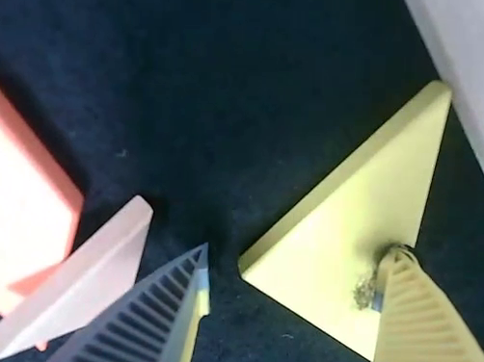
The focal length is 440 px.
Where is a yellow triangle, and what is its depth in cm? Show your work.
Pixel: (314, 260)
Edges: (301, 316), (448, 89)
Size in the image = sqrt((448 - 301)**2 + (316 - 89)**2) = 270 px
Physical size ~ 7.2 cm
Depth = focal length * physical size / size in the image = 440 * 7.2 / 270 = 11.7 cm
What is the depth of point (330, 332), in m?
0.133
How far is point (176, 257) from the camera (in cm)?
11.6
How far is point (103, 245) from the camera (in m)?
0.102
